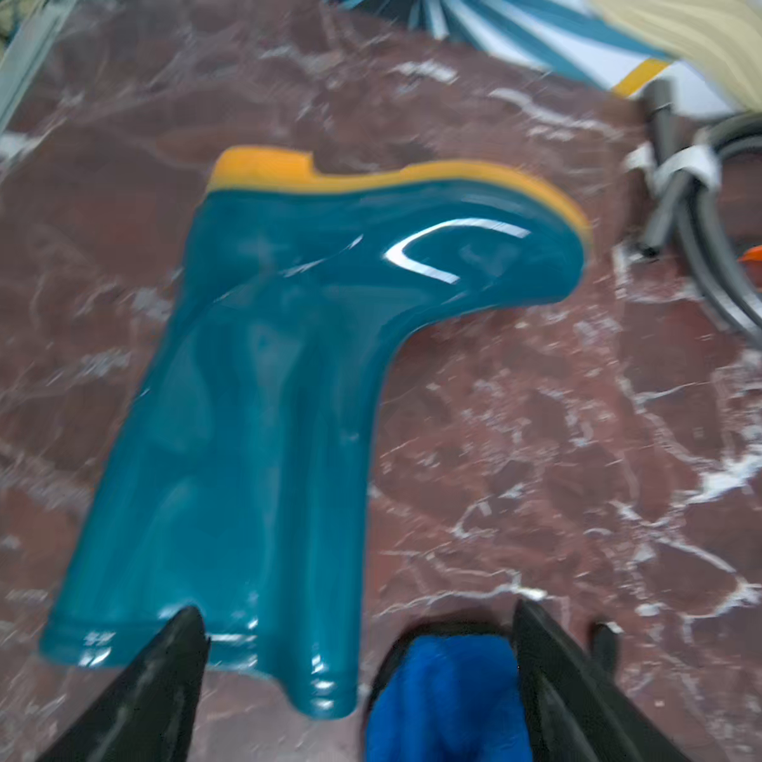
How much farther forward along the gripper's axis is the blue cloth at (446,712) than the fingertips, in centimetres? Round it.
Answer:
7 centimetres
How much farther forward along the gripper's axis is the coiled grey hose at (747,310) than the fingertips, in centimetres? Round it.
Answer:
23 centimetres
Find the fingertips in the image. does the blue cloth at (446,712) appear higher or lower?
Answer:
lower
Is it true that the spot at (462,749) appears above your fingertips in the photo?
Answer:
no
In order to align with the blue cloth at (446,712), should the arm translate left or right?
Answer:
right
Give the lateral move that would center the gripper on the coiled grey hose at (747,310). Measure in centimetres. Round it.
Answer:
28 centimetres to the right
